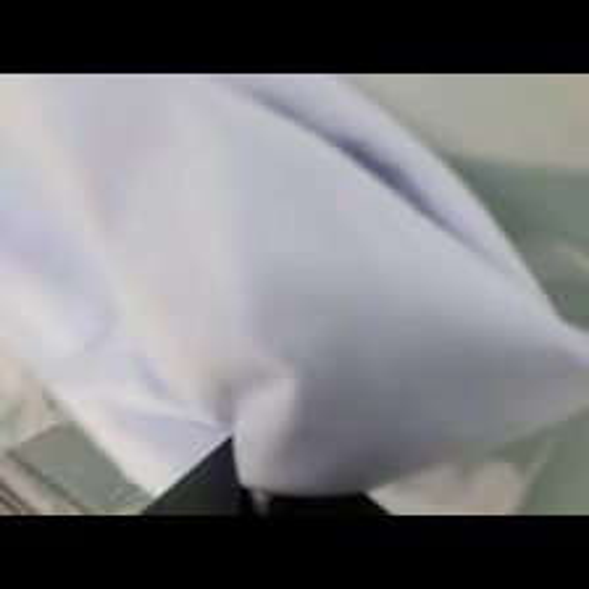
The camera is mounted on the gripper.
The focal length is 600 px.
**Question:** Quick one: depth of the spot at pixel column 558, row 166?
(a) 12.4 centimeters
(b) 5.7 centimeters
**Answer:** a

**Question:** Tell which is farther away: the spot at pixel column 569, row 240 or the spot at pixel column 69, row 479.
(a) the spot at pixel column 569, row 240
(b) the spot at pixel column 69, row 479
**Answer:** b

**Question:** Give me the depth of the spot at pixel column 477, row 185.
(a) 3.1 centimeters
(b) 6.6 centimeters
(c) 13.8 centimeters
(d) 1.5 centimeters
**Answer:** c

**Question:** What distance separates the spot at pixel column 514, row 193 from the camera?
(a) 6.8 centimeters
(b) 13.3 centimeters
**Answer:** b

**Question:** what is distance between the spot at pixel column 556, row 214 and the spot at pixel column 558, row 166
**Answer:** 1.0 centimeters.

